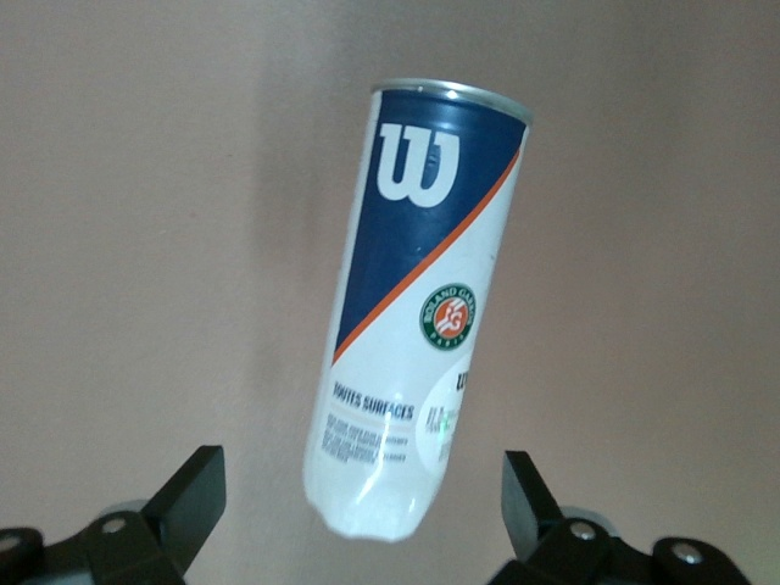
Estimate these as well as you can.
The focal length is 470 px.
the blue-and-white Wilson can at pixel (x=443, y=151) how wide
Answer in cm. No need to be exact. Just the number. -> 7
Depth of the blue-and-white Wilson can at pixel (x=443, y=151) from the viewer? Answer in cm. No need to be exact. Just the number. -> 19
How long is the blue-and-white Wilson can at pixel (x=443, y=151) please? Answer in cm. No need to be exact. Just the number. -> 21
